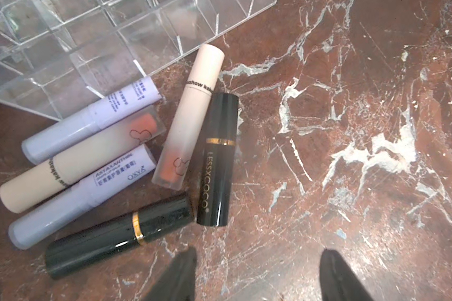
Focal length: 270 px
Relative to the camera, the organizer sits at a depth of 18.7 centimeters.
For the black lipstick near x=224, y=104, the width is 1.9 centimeters.
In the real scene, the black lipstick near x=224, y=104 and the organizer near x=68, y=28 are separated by 11.9 centimeters, point to point.
